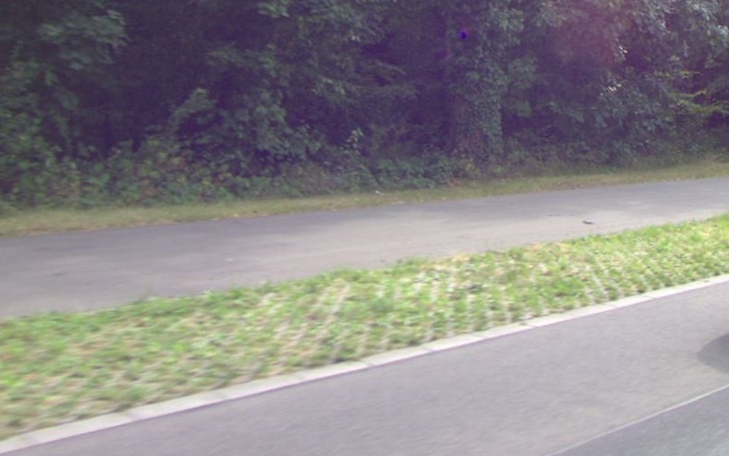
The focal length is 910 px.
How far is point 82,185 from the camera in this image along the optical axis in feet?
38.4

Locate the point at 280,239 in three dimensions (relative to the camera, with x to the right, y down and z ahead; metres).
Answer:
(-0.83, 0.10, 9.14)

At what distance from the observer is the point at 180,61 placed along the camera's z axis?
17.5 m

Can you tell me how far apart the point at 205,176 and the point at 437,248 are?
531cm

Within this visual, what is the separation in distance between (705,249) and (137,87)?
40.8ft

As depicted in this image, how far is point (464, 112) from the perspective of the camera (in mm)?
16923

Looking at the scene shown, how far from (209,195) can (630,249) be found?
6072 mm

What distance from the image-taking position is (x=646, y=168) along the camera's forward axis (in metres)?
18.0

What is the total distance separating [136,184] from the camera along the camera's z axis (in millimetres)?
11794

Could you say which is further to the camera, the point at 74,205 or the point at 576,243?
the point at 74,205

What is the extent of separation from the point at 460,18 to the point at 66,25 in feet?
24.1

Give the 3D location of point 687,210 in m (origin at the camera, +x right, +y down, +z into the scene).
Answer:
(4.33, -0.23, 12.09)

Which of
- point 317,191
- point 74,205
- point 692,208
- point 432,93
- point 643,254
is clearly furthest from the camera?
point 432,93

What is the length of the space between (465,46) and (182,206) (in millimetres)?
7426

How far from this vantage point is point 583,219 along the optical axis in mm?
11157

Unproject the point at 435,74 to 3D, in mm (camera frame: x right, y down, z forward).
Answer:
(1818, -3736, 22666)

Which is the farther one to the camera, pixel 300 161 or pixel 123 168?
pixel 300 161

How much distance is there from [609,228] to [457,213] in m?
1.93

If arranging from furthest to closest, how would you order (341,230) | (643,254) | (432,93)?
1. (432,93)
2. (341,230)
3. (643,254)

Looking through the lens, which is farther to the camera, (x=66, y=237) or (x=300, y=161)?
(x=300, y=161)

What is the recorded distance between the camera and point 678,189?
1460cm

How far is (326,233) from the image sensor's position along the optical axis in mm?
9662

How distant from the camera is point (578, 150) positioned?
18476 mm
